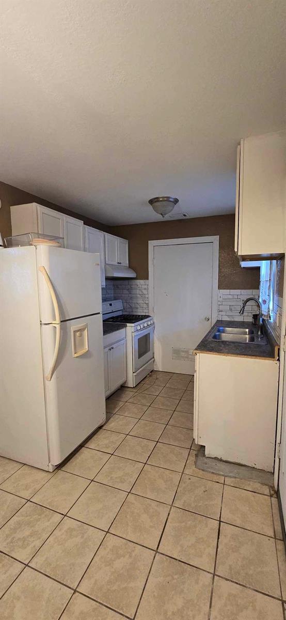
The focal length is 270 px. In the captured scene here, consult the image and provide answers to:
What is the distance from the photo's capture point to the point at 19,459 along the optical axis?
207cm

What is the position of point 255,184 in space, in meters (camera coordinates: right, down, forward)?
(0.72, -0.80, 1.68)

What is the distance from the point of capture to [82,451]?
220 centimetres

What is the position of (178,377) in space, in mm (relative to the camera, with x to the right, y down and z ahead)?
(513, 971, 3797)

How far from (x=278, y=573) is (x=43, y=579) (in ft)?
3.65

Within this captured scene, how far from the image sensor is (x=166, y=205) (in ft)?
9.17

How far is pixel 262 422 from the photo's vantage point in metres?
1.87

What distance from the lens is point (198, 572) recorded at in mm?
1269

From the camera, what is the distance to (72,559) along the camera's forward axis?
134 centimetres

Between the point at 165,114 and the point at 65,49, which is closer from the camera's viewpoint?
the point at 65,49

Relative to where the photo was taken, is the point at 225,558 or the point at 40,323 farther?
the point at 40,323

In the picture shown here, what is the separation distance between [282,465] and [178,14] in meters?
2.18

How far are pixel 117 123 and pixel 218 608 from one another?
2389mm

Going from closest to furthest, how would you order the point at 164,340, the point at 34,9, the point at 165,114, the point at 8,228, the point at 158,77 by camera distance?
the point at 34,9 → the point at 158,77 → the point at 165,114 → the point at 8,228 → the point at 164,340

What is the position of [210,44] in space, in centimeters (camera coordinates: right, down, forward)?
(26, -101, 101)

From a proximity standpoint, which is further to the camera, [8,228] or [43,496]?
[8,228]

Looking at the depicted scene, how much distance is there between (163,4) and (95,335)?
76.5 inches

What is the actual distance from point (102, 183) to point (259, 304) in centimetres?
209

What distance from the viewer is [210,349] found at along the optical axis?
6.83ft

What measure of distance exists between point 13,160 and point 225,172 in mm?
1630

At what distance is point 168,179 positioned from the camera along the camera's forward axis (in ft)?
7.56

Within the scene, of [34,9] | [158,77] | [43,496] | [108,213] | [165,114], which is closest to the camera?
[34,9]

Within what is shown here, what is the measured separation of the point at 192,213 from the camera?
136 inches
